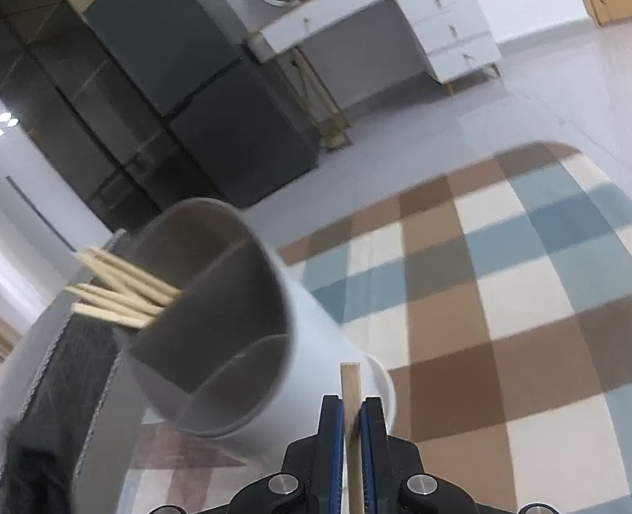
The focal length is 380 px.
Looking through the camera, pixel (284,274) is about 187 mm away.
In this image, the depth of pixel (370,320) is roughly 319 mm.
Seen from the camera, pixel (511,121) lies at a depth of 1175 mm.
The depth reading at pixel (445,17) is 1369 mm.
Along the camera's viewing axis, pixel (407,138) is 1505 mm out.
